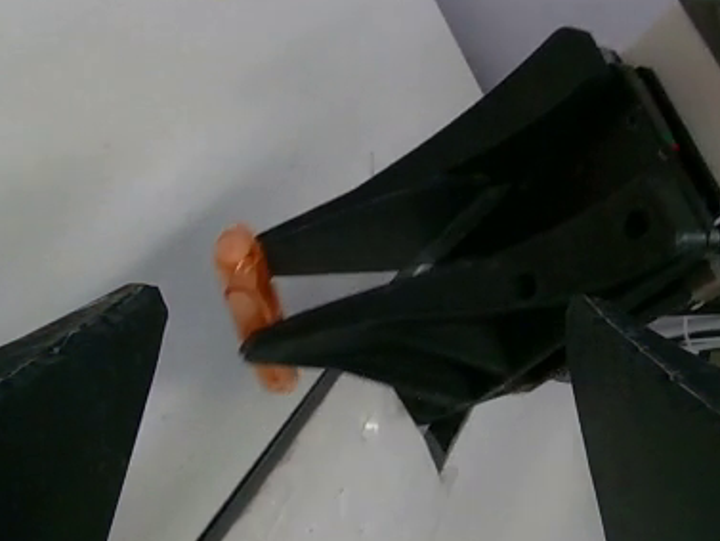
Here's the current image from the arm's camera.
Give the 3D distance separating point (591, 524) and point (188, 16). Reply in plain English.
Measured point to point, point (591, 524) and point (188, 16) are 59.1 centimeters apart.
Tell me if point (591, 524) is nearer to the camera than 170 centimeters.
Yes
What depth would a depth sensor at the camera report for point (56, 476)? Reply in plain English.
From the viewpoint of this photo, point (56, 476) is 11.0 centimeters away.
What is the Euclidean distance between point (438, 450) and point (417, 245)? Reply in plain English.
Taking depth into account, point (438, 450) and point (417, 245) are 37.5 centimeters apart.
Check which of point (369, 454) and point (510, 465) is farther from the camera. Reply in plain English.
Between point (369, 454) and point (510, 465), the more distant from the lens is point (510, 465).
